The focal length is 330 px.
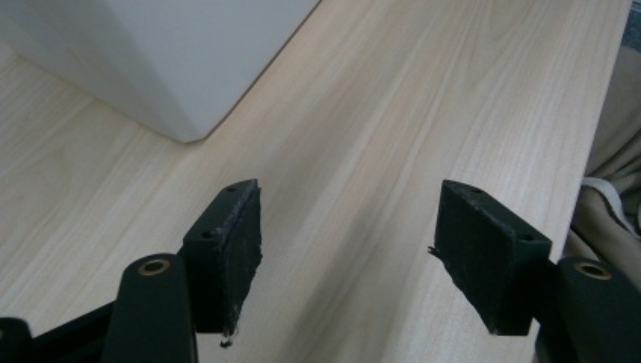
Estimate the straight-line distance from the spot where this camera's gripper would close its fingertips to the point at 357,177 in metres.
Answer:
0.060

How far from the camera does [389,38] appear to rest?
20.4 cm

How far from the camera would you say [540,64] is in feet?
0.646

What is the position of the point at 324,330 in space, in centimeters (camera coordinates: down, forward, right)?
(6.6, 14.6, 0.2)

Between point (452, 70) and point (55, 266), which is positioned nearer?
point (55, 266)

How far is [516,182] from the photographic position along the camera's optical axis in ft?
0.558

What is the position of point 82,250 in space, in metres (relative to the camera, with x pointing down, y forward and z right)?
(0.034, 0.160, -0.117)

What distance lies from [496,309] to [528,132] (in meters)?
0.141

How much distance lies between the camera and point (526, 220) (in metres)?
0.163

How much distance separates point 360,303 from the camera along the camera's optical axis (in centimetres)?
15.0

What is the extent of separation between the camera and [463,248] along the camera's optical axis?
90 mm

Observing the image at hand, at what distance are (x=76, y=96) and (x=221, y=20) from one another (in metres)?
0.118

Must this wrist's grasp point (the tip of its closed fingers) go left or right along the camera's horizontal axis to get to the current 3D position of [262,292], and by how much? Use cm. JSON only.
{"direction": "left", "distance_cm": 3.7}

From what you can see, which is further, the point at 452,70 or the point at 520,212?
the point at 452,70

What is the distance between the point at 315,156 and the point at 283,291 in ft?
0.229

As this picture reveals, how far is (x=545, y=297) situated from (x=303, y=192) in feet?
0.383

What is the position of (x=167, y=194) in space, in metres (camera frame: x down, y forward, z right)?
(0.006, 0.169, -0.080)

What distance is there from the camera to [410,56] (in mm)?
199

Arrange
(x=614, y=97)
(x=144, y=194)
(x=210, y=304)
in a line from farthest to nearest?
(x=614, y=97), (x=144, y=194), (x=210, y=304)

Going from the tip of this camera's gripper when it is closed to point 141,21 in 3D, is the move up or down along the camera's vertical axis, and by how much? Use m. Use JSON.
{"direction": "up", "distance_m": 0.058}

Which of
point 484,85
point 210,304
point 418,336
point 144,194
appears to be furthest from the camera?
point 484,85

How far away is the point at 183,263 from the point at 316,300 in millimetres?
95

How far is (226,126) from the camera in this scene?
0.600 feet

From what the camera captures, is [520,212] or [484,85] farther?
[484,85]

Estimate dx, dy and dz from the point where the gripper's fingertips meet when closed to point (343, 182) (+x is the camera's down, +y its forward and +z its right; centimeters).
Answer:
(-0.7, 5.7, 0.2)

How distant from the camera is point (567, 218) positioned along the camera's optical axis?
0.163m

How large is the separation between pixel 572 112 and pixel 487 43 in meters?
0.064
